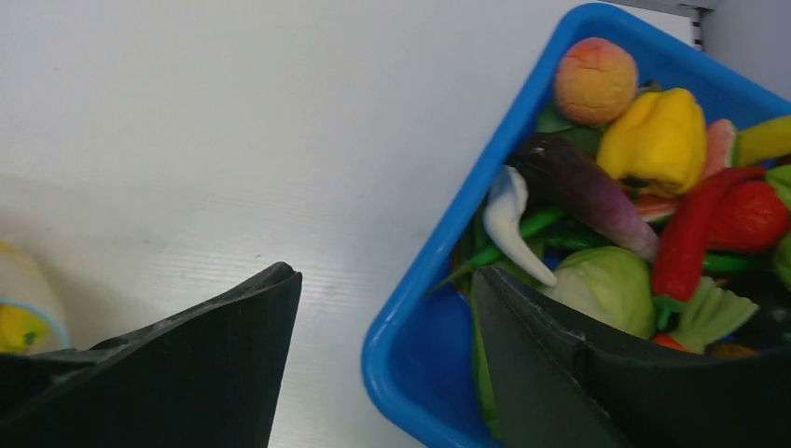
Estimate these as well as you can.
I need the width of the purple eggplant located at (562, 173).
A: 7.6 cm
B: 4.1 cm
-> B
How far away does the blue bin located at (419, 340) sit from the point where this was shot?
A: 37.7 cm
B: 25.2 cm
-> A
